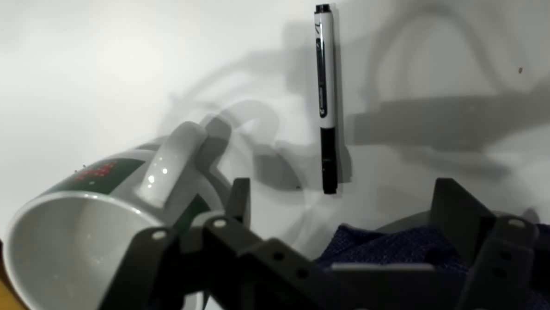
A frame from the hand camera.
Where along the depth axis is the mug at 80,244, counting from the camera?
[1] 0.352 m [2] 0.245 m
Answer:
2
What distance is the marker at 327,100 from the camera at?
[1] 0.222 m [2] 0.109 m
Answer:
1
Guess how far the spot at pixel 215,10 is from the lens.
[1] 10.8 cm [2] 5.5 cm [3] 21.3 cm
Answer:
3
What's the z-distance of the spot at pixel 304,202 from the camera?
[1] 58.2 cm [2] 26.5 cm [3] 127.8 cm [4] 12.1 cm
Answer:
2
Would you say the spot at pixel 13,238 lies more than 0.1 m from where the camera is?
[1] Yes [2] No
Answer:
1
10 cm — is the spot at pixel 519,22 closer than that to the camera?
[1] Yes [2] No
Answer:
2
